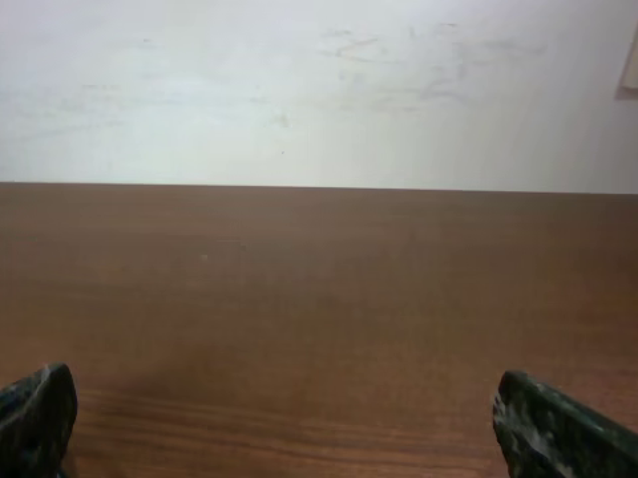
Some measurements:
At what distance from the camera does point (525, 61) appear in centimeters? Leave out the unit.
53.4
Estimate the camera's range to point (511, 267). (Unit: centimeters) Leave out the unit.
45.4
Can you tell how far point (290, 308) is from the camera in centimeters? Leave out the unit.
39.2
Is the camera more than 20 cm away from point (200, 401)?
yes
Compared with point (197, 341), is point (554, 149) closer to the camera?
no
